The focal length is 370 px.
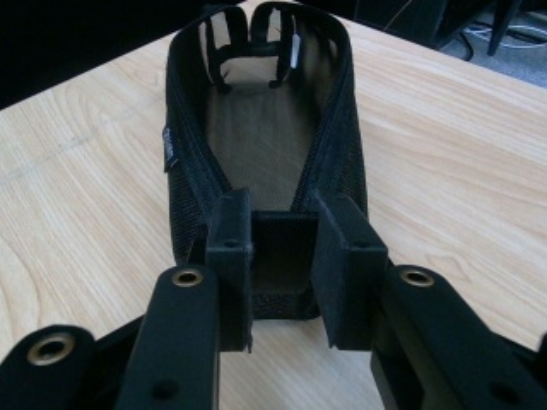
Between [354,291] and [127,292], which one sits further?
[127,292]

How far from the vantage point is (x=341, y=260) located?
7.8cm

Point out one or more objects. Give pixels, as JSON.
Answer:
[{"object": "black mesh pouch", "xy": [258, 146]}]

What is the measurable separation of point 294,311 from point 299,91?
0.161m

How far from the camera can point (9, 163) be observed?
0.235 metres

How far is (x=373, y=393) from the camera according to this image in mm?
151

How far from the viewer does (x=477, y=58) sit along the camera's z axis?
142.3cm

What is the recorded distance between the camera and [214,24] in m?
0.258

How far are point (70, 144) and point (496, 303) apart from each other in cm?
26.8

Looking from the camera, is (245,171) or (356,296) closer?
(356,296)

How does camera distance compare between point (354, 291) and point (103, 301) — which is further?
point (103, 301)

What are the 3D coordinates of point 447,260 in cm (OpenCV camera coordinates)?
(8.6, 2.8, 19.3)

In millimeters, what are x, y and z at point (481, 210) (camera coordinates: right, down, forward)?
(114, 3, 215)

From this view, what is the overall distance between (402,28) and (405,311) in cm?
137.4

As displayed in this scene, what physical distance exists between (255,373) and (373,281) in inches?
3.88

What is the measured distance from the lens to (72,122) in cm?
26.4

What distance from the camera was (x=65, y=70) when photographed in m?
0.366

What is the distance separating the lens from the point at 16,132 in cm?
25.6
